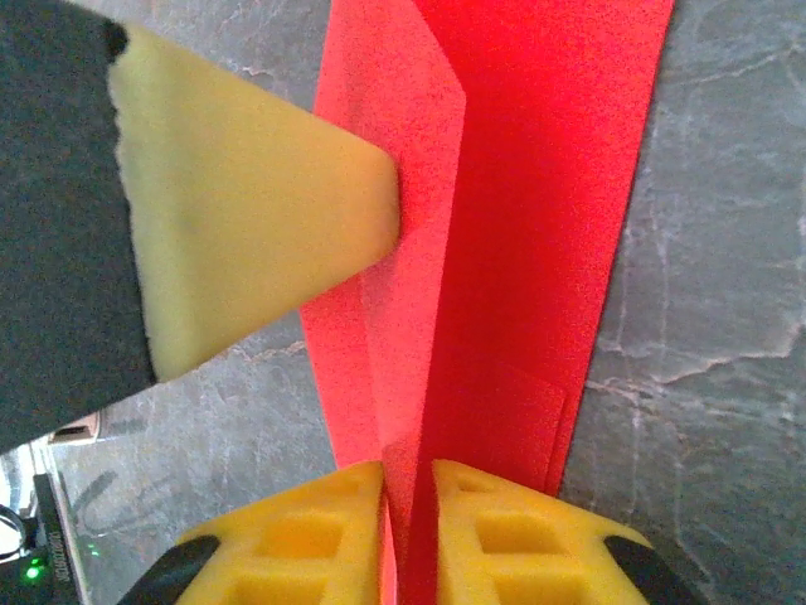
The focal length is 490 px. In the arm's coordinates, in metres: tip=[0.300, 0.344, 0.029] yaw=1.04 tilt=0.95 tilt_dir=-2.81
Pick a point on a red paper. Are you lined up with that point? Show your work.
Red paper: at (451, 353)
Spot straight below the gripper: (447, 474)
Error right in the image: about 0.011 m
Error up in the image: about 0.025 m
Image right, in the arm's axes = (cos(yaw), sin(yaw)) = (cos(1.04), sin(1.04)) = (0.506, 0.862)
Image up, in the arm's axes = (-sin(yaw), cos(yaw)) = (-0.862, 0.506)
Move = error right * image right + error up * image up = 0.011 * (0.506, 0.862) + 0.025 * (-0.862, 0.506) = (-0.016, 0.022) m
Target = tip + move = (0.300, 0.344) + (-0.016, 0.022) = (0.284, 0.366) m
Length of the move = sqrt((-0.016)^2 + 0.022^2) = 0.027 m
Lined up (within 0.02 m)? 0.027 >= 0.02, so no
